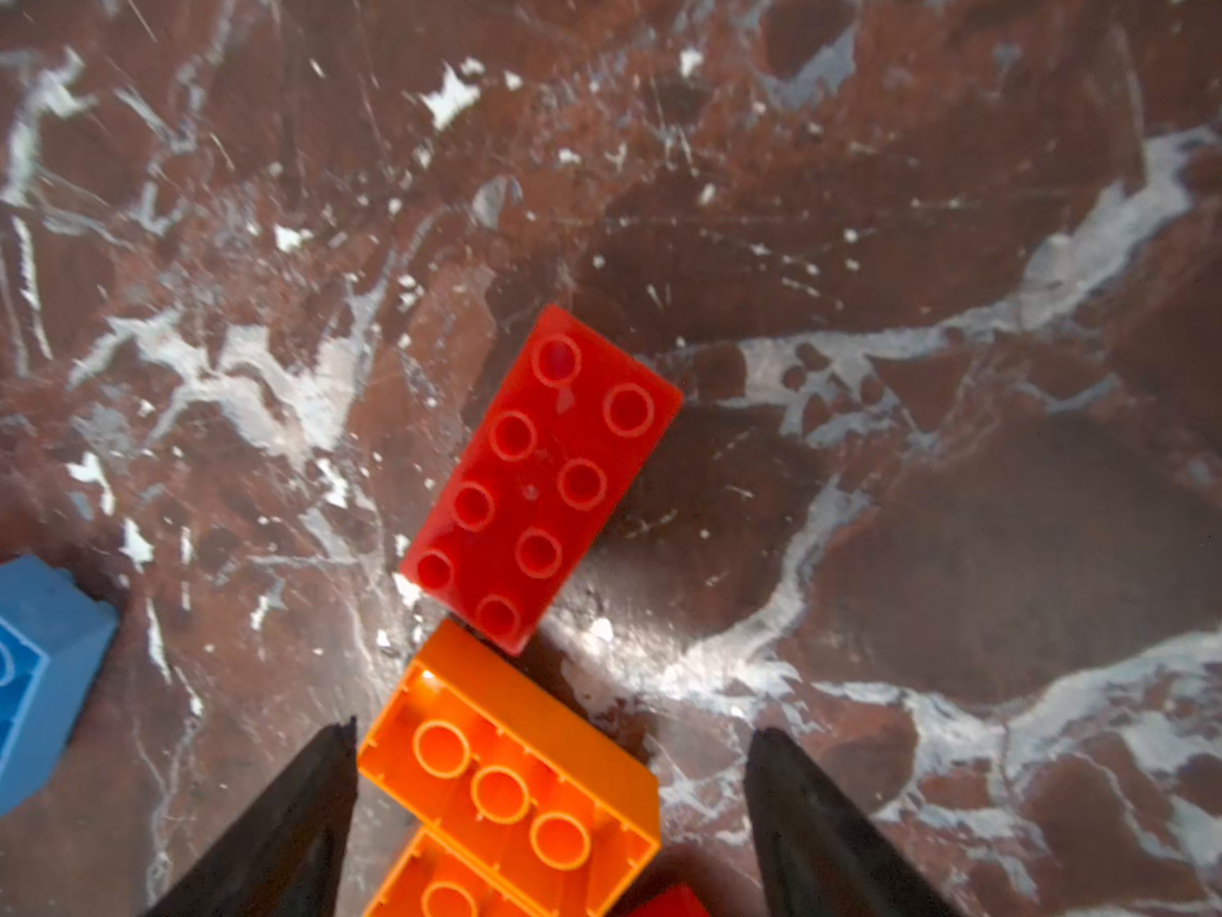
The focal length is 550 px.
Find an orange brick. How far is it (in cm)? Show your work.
Pixel: (523, 788)
Edge pixels: (394, 693), (635, 876)
Span in the image = sqrt((635 - 394)^2 + (876 - 693)^2) = 303 px
True span ≈ 6.4 cm
Distance from the camera = focal length * true span / span in the image = 550 * 6.4 / 303 = 11.6 cm
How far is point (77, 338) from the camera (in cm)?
15.0
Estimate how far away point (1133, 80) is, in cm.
10.0
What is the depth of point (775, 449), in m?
0.121
